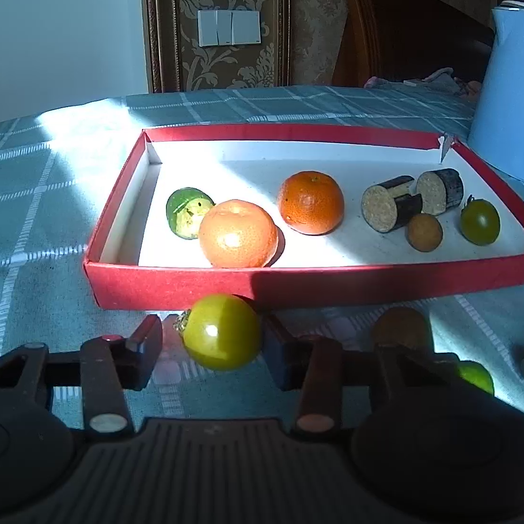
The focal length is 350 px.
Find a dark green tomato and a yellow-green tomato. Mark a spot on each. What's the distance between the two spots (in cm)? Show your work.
Dark green tomato: at (481, 221), depth ≈ 20.2 cm
Yellow-green tomato: at (222, 339), depth ≈ 13.7 cm
Difference across the image ≈ 19.8 cm
Depth difference = 20.2 − 13.7 = 6.5 cm
Distance = √(difference across the image² + depth difference²) = √(19.8² + 6.5²) = 20.8 cm
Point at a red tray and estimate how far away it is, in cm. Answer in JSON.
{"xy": [317, 287], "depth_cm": 16.5}
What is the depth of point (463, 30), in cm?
121.6
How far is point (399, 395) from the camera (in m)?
0.064
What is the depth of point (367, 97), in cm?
56.0
